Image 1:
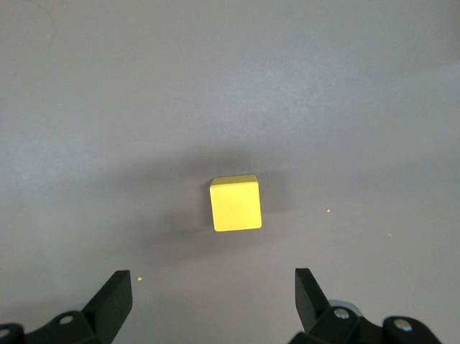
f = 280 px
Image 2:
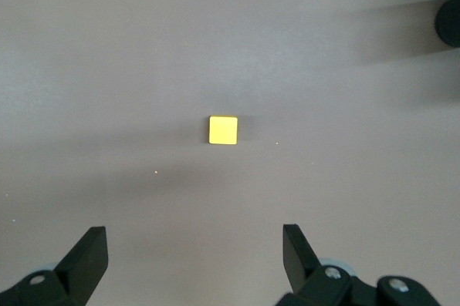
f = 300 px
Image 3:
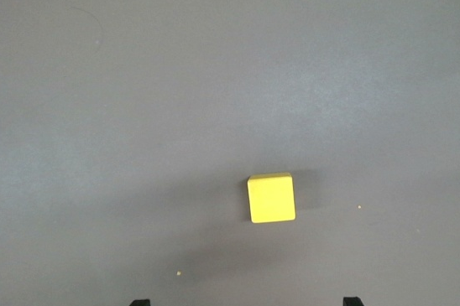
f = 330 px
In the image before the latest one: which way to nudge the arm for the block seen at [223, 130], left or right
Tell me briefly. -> Looks like right.
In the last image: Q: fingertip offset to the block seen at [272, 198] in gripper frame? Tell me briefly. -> Shift 1.6cm to the right, 2.3cm up and 19.7cm forward.
